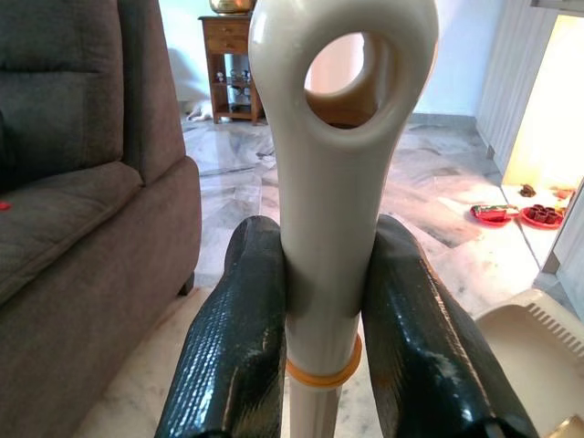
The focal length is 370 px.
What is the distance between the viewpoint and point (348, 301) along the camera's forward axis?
8.6 cm

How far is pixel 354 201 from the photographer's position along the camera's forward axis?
2.73 inches

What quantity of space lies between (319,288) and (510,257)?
1.418 metres

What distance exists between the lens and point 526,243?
1.346 metres

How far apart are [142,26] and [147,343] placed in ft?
2.606

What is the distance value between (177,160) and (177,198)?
10.0 centimetres

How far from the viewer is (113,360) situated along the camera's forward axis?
787mm

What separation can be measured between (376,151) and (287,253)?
29 millimetres

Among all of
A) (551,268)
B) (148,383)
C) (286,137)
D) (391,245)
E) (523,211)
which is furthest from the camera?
(523,211)

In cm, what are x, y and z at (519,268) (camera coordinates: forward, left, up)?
(123.3, -74.9, -17.2)

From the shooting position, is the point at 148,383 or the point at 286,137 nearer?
the point at 286,137

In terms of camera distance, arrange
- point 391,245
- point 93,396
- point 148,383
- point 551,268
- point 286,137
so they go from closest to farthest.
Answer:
point 286,137 → point 391,245 → point 93,396 → point 148,383 → point 551,268

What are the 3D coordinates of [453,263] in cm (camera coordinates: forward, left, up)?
(126.9, -54.1, -15.8)

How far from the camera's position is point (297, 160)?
6.5cm

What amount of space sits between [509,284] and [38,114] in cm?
135.1

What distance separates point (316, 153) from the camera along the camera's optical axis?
0.062 meters

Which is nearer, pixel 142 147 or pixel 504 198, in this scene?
pixel 142 147

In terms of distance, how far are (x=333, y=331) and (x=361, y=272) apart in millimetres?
21

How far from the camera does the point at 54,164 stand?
792 mm

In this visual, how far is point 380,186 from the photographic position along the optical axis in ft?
0.245

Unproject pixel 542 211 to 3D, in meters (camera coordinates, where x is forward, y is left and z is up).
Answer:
(1.424, -0.952, 0.022)

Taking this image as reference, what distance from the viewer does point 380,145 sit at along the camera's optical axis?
0.214ft
